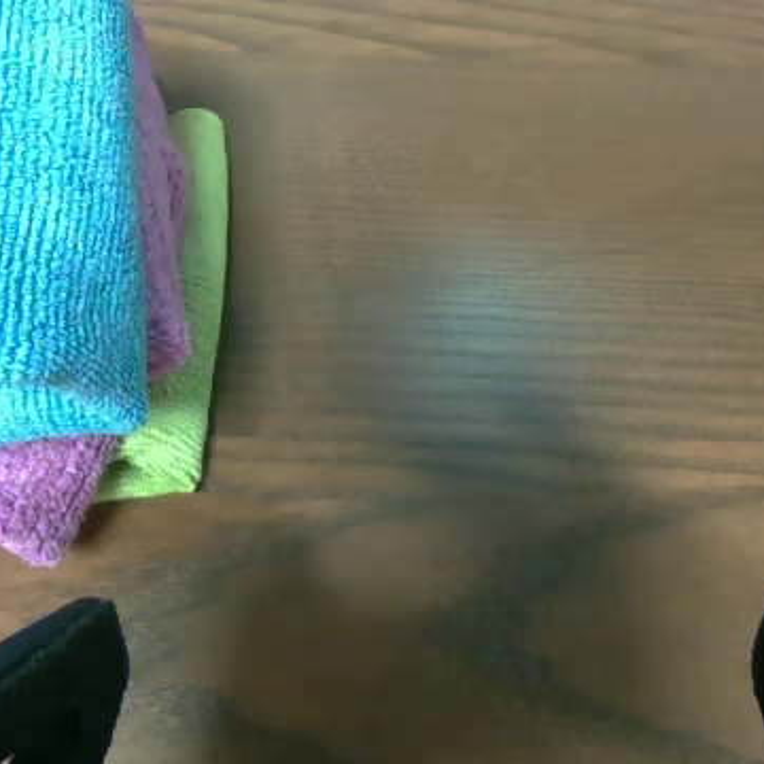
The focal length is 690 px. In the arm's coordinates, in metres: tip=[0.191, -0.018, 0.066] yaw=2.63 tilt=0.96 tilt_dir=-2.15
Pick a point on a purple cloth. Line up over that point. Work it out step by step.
Purple cloth: at (5, 497)
Going straight down, the gripper lands at: (392, 681)
Error right in the image: about -0.083 m
Error up in the image: about 0.031 m
Image right, in the arm's axes = (cos(yaw), sin(yaw)) = (cos(2.63), sin(2.63)) = (-0.872, 0.490)
Image up, in the arm's axes = (-sin(yaw), cos(yaw)) = (-0.490, -0.872)
Move = error right * image right + error up * image up = -0.083 * (-0.872, 0.490) + 0.031 * (-0.490, -0.872) = (0.057, -0.068) m
Goal = tip + move = (0.191, -0.018) + (0.057, -0.068) = (0.248, -0.086) m
Distance to move = sqrt(0.057^2 + (-0.068)^2) = 0.089 m
Lined up before the move (within 0.02 m)? 0.089 >= 0.02, so no
